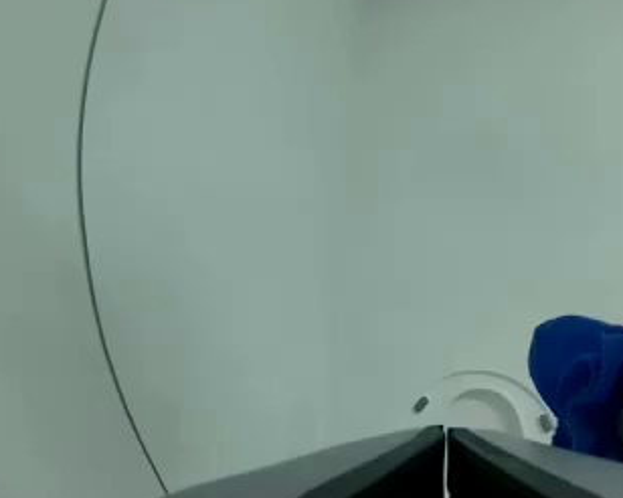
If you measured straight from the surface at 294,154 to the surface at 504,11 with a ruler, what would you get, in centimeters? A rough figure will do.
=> 82 centimeters
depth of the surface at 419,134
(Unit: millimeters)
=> 881 millimeters
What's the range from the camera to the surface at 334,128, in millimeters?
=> 1011 millimeters
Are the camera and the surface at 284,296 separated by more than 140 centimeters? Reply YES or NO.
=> NO
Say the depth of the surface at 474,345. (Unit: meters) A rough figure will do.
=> 0.75 meters
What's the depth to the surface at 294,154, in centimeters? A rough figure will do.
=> 89 centimeters
